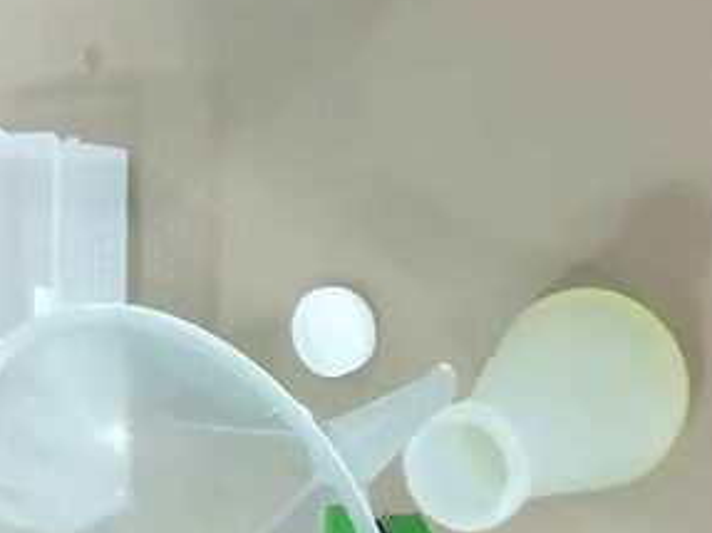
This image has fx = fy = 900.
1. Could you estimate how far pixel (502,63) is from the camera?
0.473 meters
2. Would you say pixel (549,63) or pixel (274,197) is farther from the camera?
Pixel (274,197)
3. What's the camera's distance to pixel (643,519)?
0.448 meters
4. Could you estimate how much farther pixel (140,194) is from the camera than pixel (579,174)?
0.168 meters
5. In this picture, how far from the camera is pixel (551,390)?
0.344 meters
